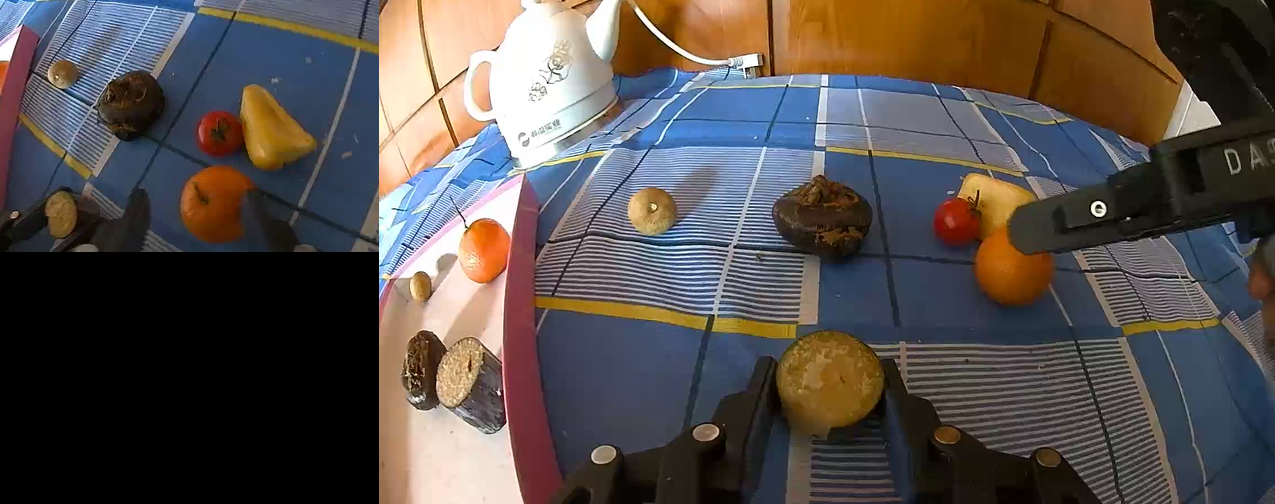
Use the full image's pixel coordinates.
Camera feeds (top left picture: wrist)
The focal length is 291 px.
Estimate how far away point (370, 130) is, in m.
0.139
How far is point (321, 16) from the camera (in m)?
0.178
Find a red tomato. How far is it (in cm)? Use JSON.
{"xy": [219, 132], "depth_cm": 15.1}
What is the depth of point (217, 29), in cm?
21.1
